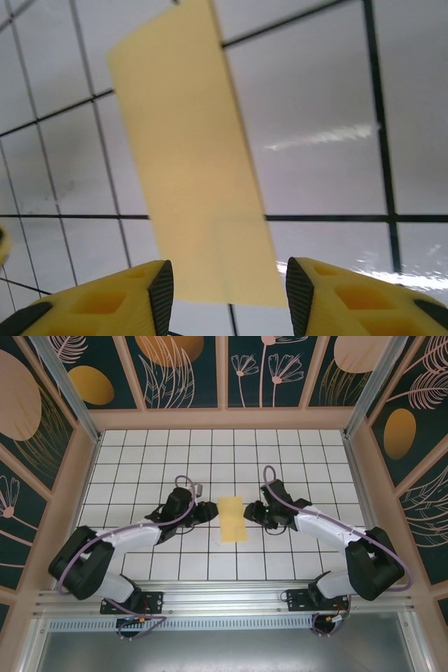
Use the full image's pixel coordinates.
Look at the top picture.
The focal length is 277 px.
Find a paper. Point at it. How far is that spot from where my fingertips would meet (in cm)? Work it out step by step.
Where the fingertips would meet: pixel (229, 273), depth ≈ 9.3 cm
Paper: pixel (189, 161), depth ≈ 18.2 cm
Forward = object depth − fingertip depth = 18.2 − 9.3 = 8.9 cm
Right of the fingertips ≈ -2.5 cm
Down from the fingertips ≈ -4.1 cm
Distance = √(forward² + right² + down²) = √(8.9² + (-2.5)² + (-4.1)²) = 10.1 cm
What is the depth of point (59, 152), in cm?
26.7
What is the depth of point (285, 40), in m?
0.136
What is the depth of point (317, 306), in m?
0.066
